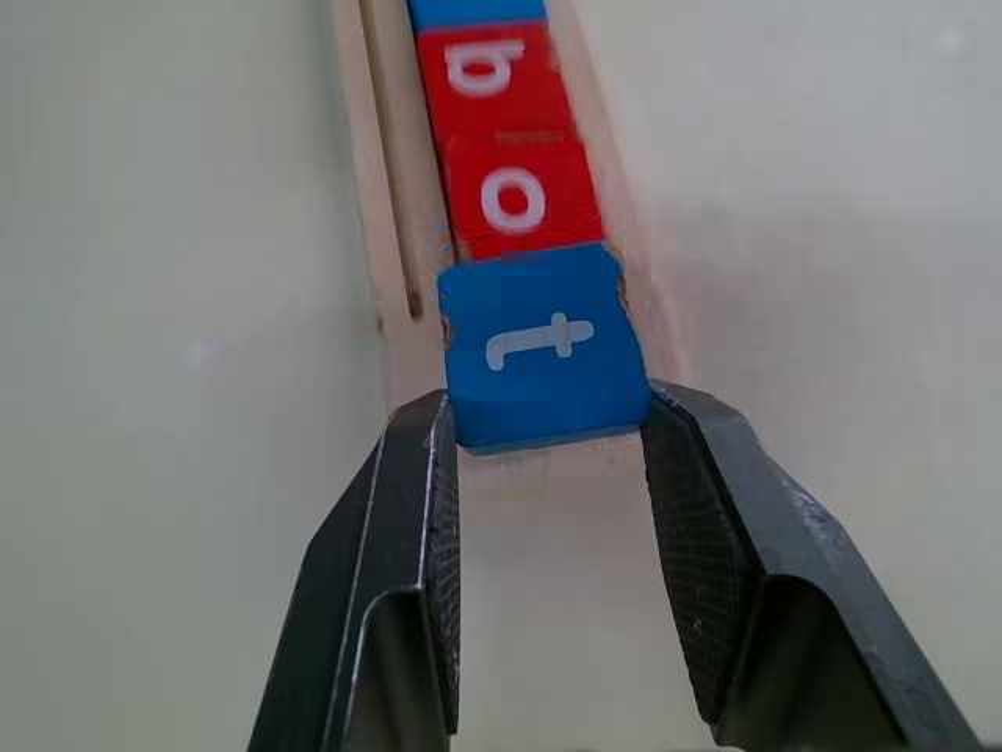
Question: Set the gripper width for the blue block at [544, 361]: how wide is it? In metres, please.
Answer: 0.031 metres

Question: what is distance of the blue block at [544, 361] to the camera
In metres, please.
Answer: 0.100 metres

